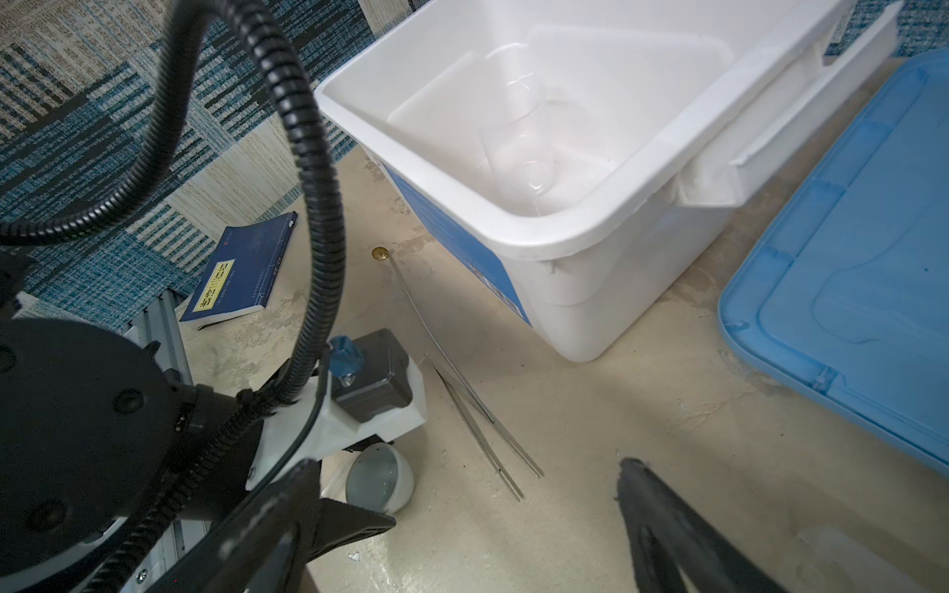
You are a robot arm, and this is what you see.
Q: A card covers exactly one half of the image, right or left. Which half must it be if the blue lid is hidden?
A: Right
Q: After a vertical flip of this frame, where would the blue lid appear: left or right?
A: Right
